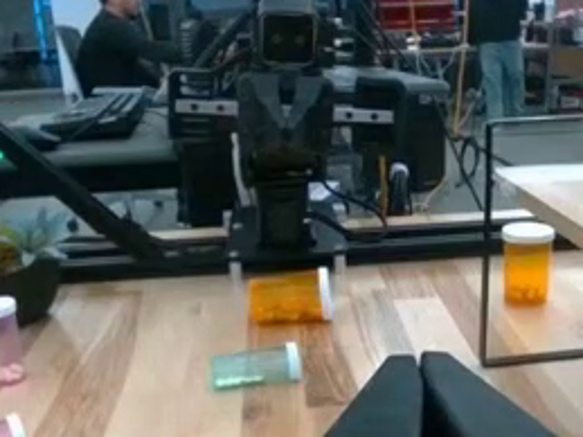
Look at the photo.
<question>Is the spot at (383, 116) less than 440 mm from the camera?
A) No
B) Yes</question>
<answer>A) No</answer>
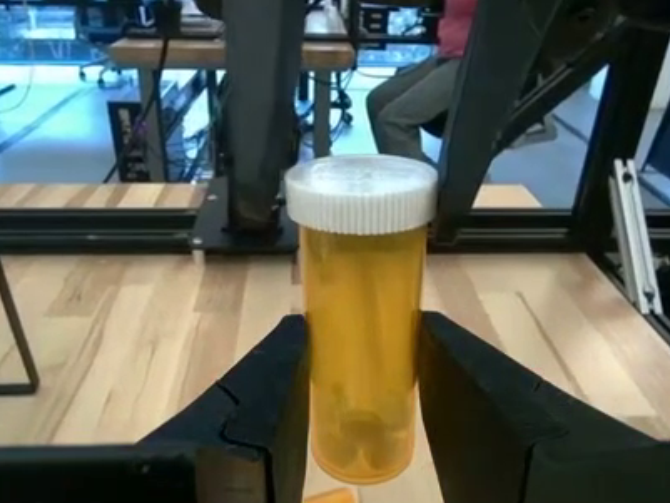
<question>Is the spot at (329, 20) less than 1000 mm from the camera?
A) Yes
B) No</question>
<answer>B) No</answer>
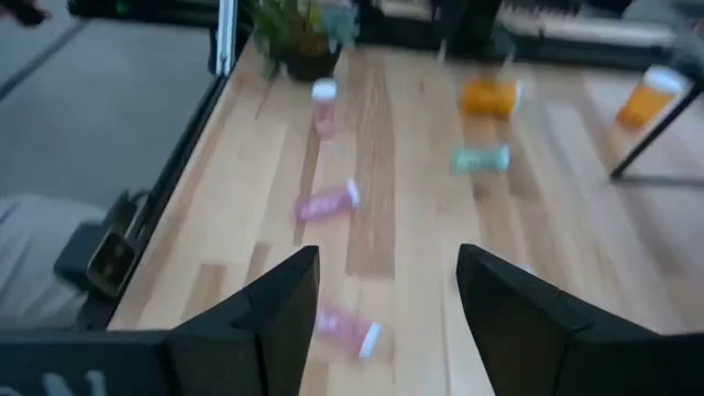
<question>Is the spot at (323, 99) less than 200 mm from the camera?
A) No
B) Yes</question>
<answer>A) No</answer>
